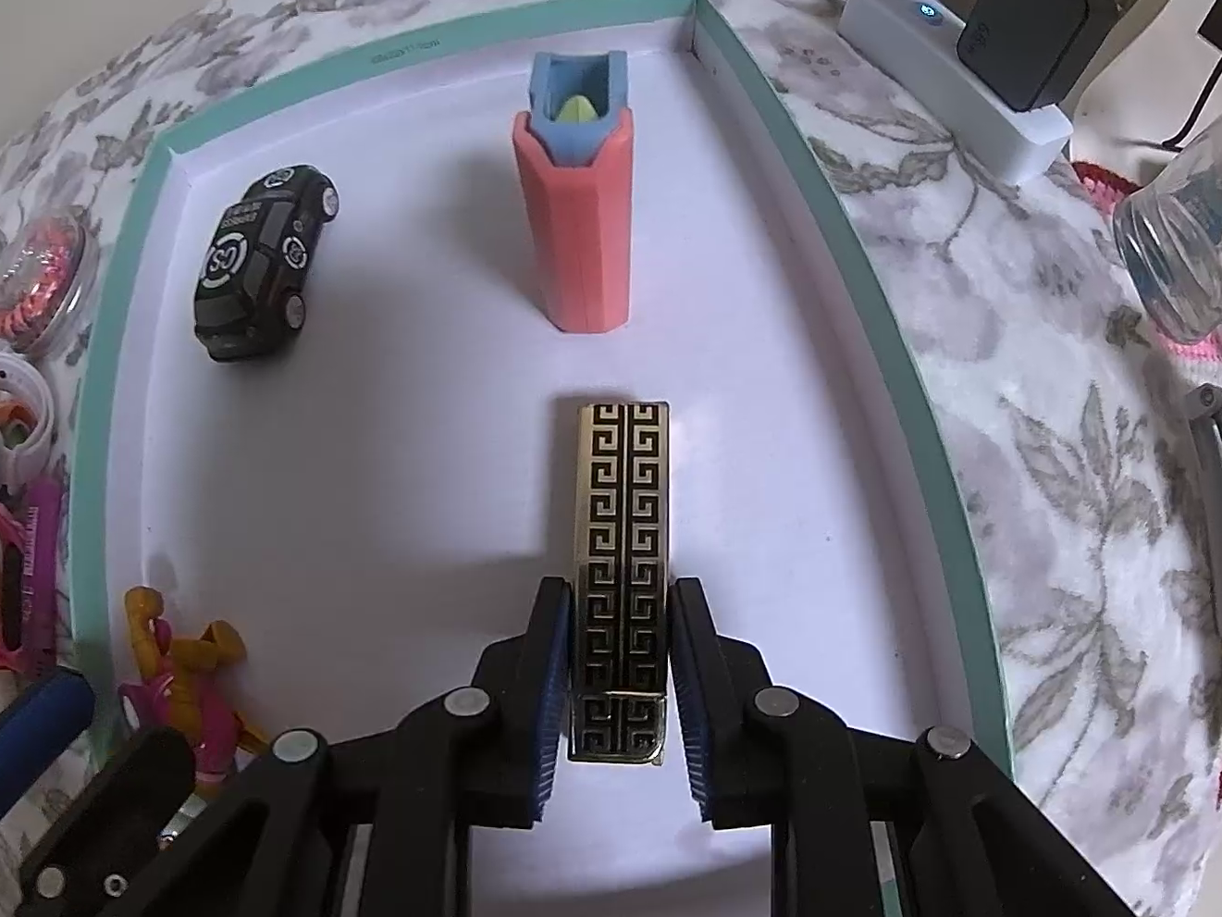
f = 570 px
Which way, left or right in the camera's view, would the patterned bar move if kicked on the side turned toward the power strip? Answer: left
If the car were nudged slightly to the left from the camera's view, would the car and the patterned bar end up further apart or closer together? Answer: further apart
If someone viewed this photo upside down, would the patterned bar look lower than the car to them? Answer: no
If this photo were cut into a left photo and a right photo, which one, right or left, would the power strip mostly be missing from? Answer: left
